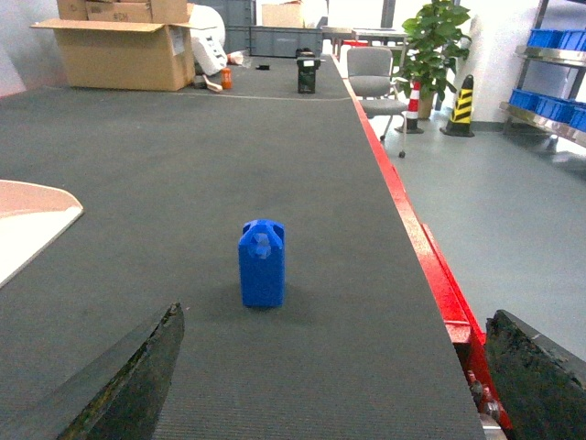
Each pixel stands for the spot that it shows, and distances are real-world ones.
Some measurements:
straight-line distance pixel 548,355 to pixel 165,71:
1638 mm
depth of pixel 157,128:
1033 mm
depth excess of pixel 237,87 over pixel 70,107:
412 mm
